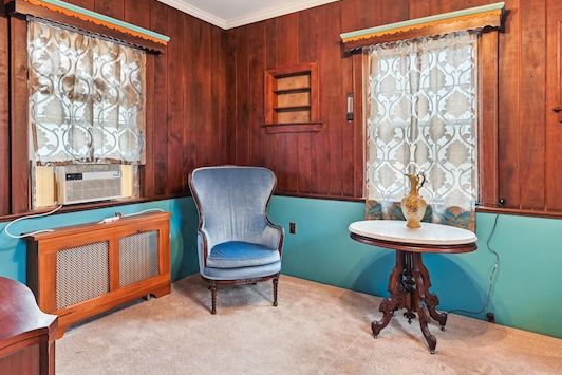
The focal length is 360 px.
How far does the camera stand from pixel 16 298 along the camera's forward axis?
45.5 inches

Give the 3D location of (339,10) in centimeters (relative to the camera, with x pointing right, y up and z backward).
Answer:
(52, 158, -317)

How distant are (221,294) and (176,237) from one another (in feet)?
2.40

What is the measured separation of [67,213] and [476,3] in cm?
331

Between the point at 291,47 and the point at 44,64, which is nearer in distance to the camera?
the point at 44,64

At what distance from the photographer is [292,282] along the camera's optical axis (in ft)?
11.1

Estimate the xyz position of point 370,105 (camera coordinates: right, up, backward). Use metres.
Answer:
(0.74, 0.69, -2.99)

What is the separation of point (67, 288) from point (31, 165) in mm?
853

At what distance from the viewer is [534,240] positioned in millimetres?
2426

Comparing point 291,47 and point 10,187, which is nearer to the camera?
point 10,187

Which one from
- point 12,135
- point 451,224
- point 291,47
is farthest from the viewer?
point 291,47

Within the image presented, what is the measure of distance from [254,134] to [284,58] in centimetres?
82

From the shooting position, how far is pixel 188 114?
3.50 meters

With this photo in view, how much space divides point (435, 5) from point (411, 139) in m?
1.03

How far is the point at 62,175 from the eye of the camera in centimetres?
250

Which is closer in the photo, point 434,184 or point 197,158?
point 434,184

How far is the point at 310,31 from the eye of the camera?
10.9 ft

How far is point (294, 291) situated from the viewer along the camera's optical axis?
3159 millimetres

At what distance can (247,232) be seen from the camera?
323 cm

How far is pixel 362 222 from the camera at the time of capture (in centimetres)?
265

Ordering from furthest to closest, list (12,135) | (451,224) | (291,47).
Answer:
(291,47) → (451,224) → (12,135)

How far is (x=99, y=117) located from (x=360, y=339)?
2.47 metres

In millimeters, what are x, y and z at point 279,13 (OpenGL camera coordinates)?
(-18, 1699, -3466)
